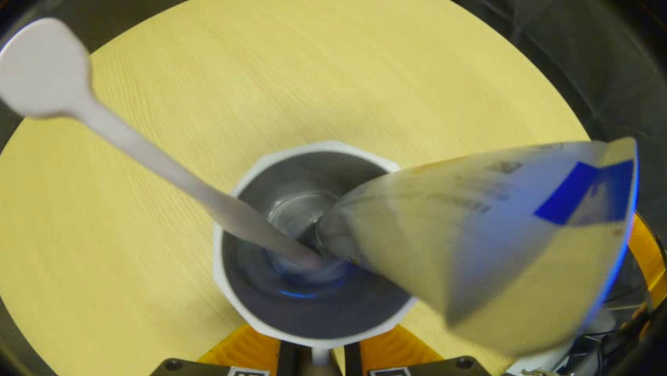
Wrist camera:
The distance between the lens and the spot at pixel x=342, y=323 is 9 centimeters.
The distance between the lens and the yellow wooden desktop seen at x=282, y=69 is 21 centimeters.
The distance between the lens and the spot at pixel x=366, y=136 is 21 centimeters.
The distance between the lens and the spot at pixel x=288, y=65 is 21 centimeters.
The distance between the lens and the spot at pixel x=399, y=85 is 22 centimeters.
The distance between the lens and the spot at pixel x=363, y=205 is 8 centimeters.
